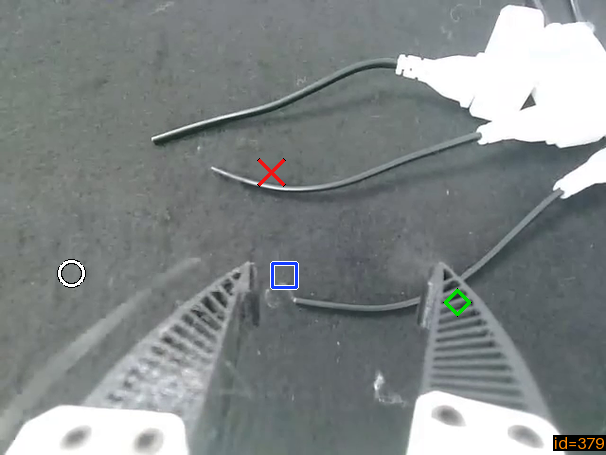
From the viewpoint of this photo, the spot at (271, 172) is 8 inches away.
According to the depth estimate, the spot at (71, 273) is 8 inches from the camera.
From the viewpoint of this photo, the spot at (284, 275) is 7 inches away.
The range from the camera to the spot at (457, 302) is 4 inches.
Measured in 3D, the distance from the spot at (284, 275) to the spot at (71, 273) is 4 inches.
